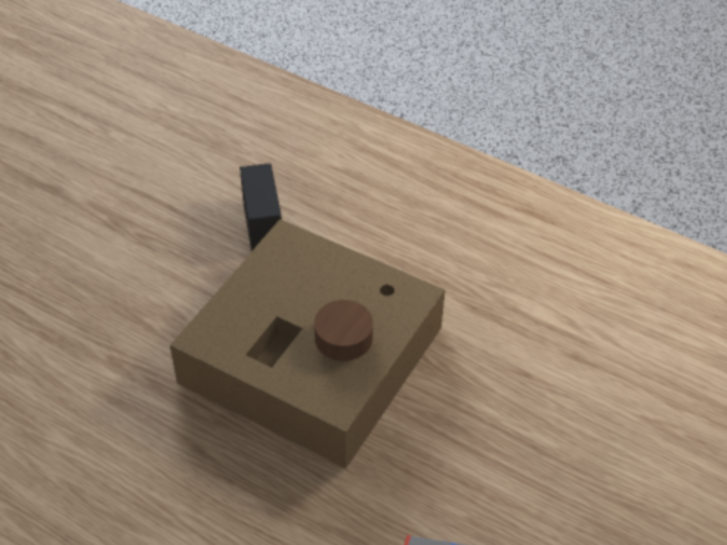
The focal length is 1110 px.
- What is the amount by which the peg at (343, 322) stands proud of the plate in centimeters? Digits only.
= 2.0
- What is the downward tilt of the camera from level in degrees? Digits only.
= 48
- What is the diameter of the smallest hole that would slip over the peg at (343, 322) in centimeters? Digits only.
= 4.7
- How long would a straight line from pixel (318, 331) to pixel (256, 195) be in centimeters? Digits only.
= 18.4
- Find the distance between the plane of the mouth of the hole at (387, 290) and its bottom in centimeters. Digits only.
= 0.9
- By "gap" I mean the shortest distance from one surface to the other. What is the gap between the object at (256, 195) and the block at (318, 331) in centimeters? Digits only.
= 0.6
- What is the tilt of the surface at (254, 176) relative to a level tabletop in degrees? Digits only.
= 0
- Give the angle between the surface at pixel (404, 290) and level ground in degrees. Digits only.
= 0
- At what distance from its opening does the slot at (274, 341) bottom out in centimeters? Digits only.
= 2.2
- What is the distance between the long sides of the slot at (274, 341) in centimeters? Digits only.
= 2.5
